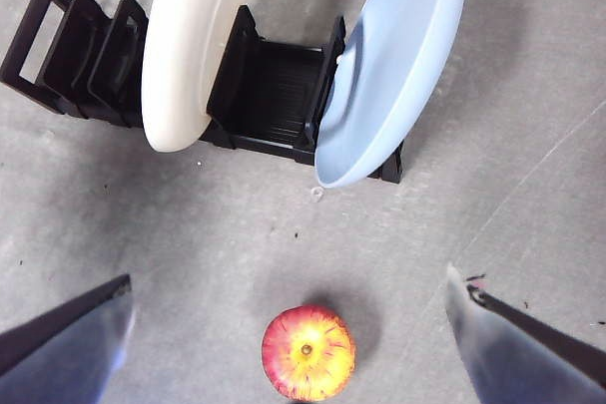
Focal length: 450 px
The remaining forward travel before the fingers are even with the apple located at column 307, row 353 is 15.0 cm.
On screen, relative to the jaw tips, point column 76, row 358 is lower.
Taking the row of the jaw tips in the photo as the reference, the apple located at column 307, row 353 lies below it.
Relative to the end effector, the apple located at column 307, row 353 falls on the right.
